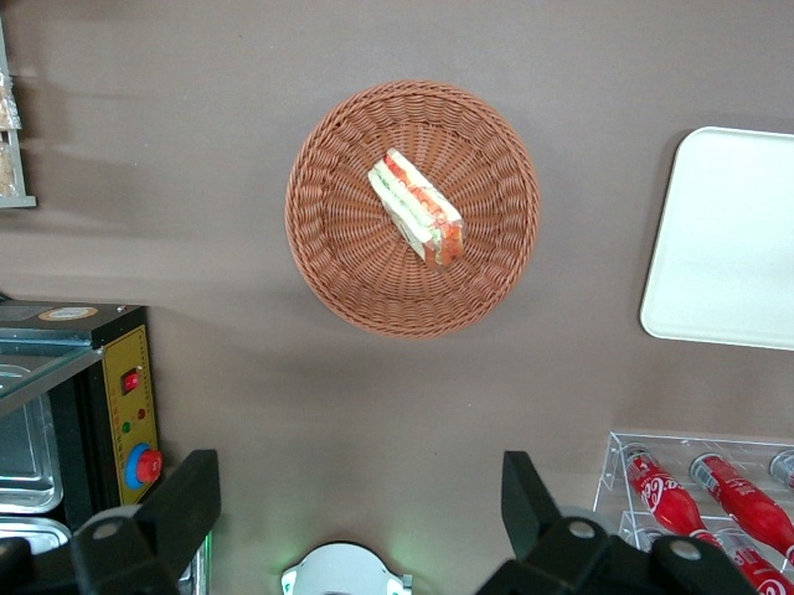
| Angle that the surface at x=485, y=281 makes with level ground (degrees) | 52 |
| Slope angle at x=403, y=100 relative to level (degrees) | 54 |
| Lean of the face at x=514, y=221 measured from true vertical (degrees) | 36 |
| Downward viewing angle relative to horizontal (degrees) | 76 |
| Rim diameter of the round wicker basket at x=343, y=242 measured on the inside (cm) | 27.7 |
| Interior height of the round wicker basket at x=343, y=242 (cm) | 4.2 |
